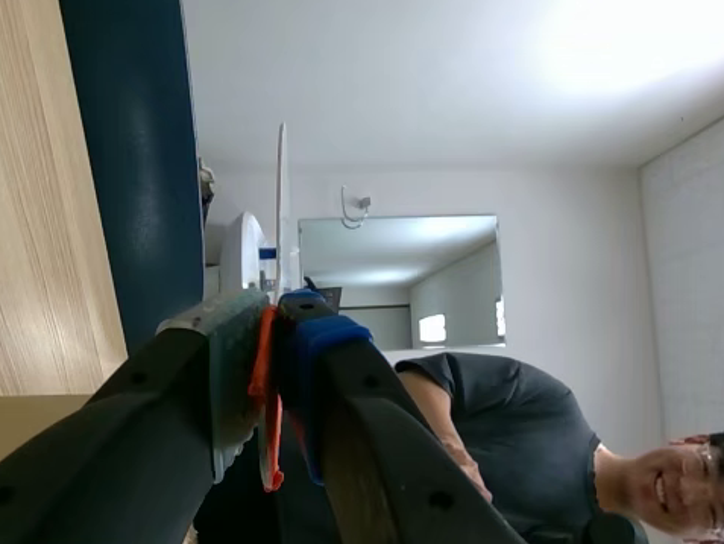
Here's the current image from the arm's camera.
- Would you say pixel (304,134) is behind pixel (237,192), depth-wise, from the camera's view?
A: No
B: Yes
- A
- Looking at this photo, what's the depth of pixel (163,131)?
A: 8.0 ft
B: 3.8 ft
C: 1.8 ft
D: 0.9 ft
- C
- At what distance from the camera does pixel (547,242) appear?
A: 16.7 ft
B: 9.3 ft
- B
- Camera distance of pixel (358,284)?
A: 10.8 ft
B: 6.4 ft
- A
